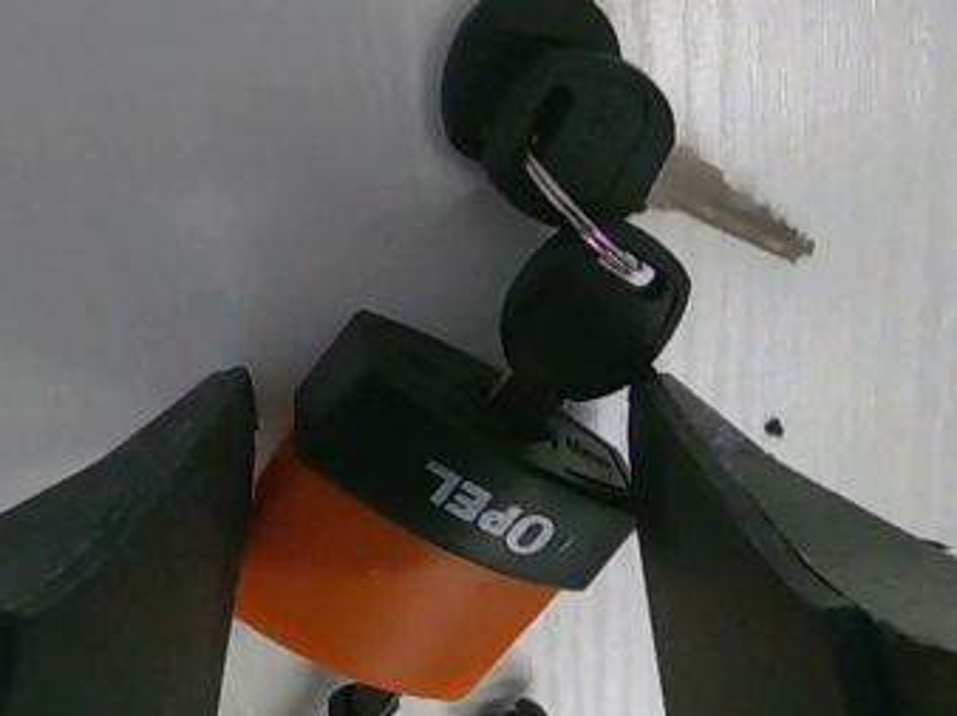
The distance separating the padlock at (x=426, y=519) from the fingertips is 2.6 centimeters.
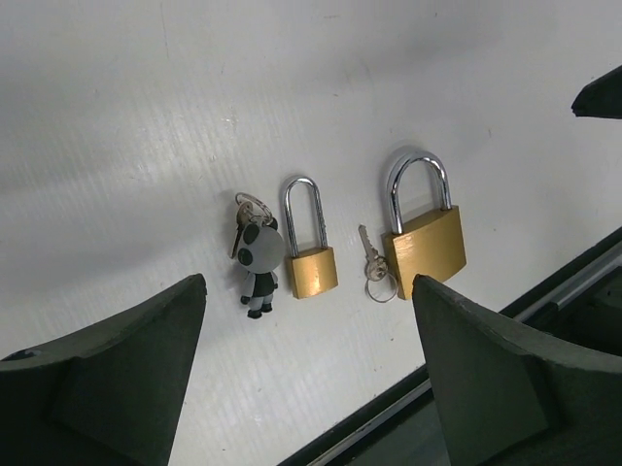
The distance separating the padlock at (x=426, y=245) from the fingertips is 14.5 centimeters.
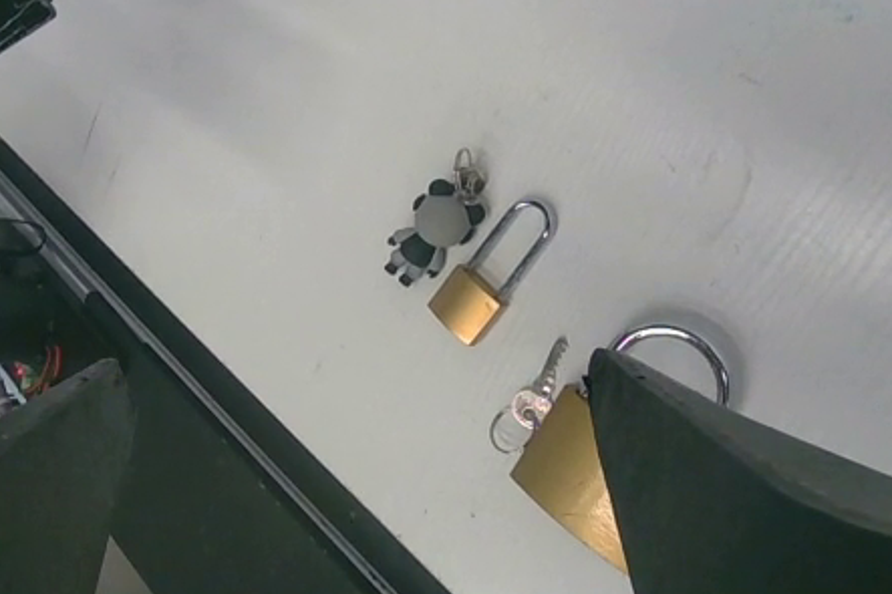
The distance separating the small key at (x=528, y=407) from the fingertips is 22.2 centimeters.
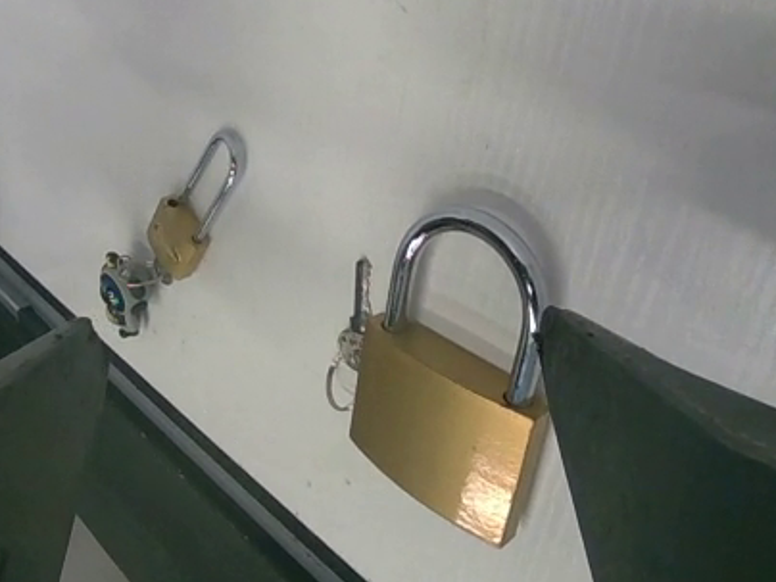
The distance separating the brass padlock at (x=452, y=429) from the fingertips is 9.6 centimeters.
